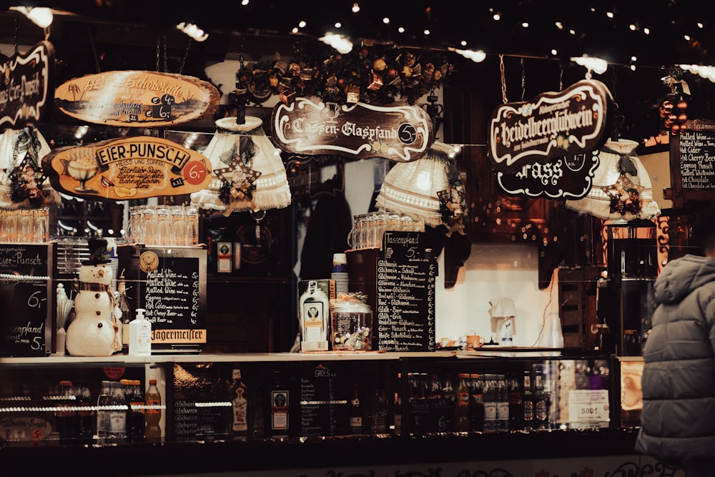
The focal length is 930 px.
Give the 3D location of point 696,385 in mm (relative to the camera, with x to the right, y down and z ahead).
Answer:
(1508, 653, 4160)

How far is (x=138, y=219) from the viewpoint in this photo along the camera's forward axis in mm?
5855

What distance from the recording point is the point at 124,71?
5246 millimetres

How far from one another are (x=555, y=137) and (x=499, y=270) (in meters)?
3.59

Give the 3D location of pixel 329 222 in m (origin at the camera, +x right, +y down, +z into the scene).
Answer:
(-0.27, -0.15, 9.05)

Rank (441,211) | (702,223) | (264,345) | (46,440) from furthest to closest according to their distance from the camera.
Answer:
1. (264,345)
2. (441,211)
3. (46,440)
4. (702,223)

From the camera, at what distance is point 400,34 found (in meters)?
4.63

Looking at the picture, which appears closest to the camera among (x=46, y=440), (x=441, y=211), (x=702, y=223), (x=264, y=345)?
(x=702, y=223)

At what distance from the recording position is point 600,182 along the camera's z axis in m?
6.86

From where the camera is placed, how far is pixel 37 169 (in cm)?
593

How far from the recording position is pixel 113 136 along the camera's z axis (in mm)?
7078

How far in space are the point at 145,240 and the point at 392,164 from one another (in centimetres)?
301

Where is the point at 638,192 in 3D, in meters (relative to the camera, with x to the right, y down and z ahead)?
(2.05, -0.34, 6.82)

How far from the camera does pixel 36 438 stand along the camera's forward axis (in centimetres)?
522

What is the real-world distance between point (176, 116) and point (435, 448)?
98.6 inches

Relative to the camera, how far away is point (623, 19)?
16.1 ft

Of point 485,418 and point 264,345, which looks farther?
point 264,345

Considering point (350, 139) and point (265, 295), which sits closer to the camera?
point (350, 139)

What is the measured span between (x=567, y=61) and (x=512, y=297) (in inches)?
157

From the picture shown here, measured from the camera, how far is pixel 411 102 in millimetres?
5941

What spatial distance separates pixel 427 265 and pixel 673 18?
227 centimetres

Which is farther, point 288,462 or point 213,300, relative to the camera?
point 213,300

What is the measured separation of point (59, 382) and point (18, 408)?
10.2 inches
